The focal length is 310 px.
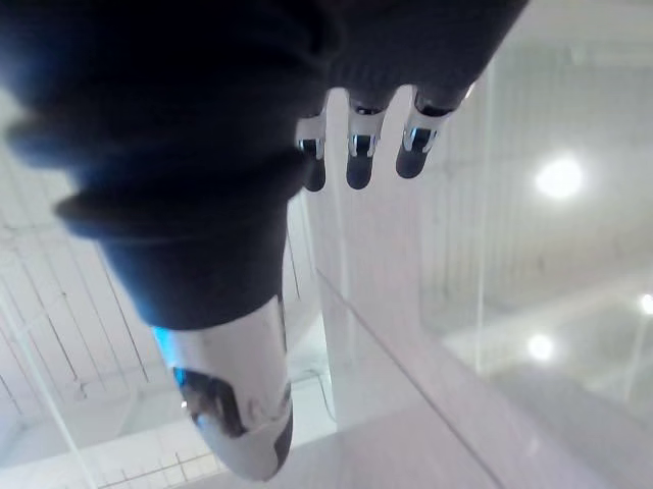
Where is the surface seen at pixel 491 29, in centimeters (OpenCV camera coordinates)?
(3.6, -4.8, 6.4)

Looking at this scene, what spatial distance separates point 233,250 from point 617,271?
0.432 meters

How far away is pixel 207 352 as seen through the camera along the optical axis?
0.073m

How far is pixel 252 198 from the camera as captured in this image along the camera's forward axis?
0.201ft

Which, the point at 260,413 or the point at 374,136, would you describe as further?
the point at 374,136

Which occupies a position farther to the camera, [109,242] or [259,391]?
[259,391]

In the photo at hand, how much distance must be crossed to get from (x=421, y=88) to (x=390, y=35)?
2.5 centimetres

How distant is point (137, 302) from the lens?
0.069m

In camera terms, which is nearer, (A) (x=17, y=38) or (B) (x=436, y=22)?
(A) (x=17, y=38)

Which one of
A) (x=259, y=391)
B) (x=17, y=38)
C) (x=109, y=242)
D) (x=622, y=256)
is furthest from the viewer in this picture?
(x=622, y=256)

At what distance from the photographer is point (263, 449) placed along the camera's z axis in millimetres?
90

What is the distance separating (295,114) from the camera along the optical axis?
61 mm

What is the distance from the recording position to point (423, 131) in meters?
0.143

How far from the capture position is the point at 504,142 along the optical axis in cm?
39.8

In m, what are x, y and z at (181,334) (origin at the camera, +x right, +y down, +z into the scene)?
(-0.031, 0.018, 0.071)

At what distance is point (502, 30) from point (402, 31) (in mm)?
23

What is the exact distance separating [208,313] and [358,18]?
6.8cm

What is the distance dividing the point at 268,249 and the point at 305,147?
3.73 inches

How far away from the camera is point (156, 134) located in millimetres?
50

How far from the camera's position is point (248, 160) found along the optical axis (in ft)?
0.195

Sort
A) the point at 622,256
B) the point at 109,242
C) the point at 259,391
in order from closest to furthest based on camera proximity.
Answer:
the point at 109,242 → the point at 259,391 → the point at 622,256

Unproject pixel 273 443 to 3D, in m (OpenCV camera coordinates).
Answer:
(-0.013, 0.056, 0.091)

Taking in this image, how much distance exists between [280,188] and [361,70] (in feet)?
0.129
